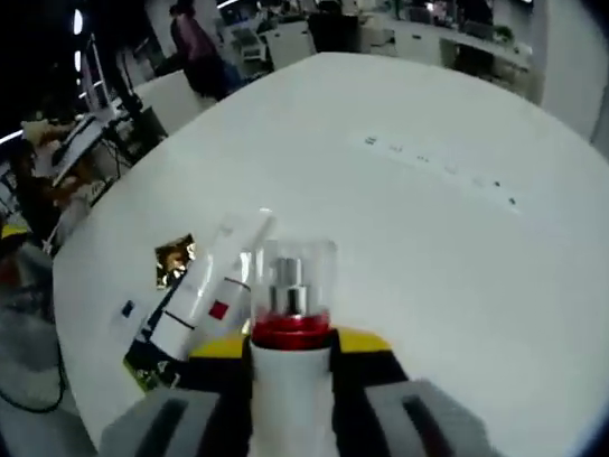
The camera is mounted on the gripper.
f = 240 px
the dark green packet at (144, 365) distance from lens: 17.2cm
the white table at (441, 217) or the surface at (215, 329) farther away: The white table at (441, 217)
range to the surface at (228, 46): 249.7cm
